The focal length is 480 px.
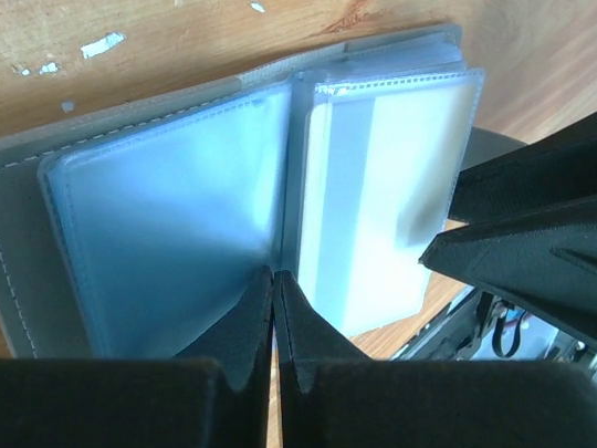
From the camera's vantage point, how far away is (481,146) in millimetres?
186

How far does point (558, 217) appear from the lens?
13.8 cm

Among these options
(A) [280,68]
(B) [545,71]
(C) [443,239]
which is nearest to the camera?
(A) [280,68]

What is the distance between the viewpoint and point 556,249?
141 millimetres

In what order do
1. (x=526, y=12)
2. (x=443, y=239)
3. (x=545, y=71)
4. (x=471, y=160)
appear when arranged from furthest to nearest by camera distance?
(x=545, y=71) > (x=526, y=12) > (x=471, y=160) > (x=443, y=239)

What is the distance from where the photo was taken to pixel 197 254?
116mm

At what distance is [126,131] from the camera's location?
9.5cm

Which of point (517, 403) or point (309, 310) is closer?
point (517, 403)

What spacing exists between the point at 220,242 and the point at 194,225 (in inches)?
0.44

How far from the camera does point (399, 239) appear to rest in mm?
158

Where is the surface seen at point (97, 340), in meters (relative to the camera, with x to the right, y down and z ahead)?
(-0.044, 0.025, 0.103)

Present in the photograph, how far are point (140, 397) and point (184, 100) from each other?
8.3cm

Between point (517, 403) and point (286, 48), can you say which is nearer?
point (517, 403)

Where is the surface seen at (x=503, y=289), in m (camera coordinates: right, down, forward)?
(0.065, 0.021, 0.155)

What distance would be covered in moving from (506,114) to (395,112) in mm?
139

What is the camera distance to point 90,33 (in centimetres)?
8.5

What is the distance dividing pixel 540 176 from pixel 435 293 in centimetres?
13.8

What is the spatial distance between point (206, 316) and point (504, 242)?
0.291 ft

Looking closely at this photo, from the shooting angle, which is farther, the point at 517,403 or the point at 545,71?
the point at 545,71

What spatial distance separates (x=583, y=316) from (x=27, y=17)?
0.170m

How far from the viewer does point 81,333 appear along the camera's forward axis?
0.109 m

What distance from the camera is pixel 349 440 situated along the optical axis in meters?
0.031

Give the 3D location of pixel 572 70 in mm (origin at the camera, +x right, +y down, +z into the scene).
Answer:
(160, -90, 282)
